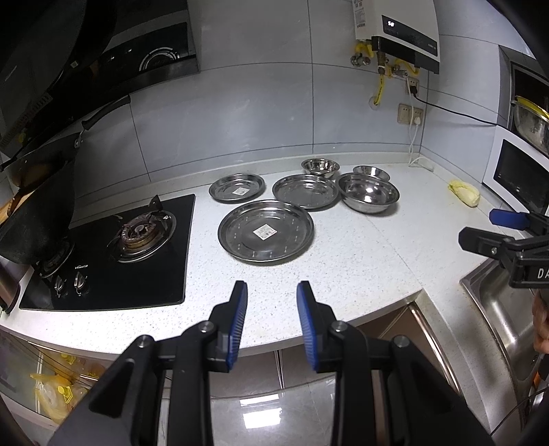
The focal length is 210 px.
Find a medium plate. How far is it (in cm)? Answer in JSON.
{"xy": [305, 190], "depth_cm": 62.1}
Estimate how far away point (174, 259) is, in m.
0.433
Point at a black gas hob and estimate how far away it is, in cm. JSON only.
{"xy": [113, 250], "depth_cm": 46.0}
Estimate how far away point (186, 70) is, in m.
0.429
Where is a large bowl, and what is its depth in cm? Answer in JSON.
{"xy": [369, 191], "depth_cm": 57.5}
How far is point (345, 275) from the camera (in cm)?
37.7
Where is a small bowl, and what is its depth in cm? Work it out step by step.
Pixel: (320, 167)
Endpoints: (301, 162), (338, 171)
Apparent size = √((338 - 301)² + (171 - 162)²) = 38 px
Real size ≈ 13.0 cm
Depth = focal length × real size / apparent size = 210 × 13.0 / 38 = 71.8 cm
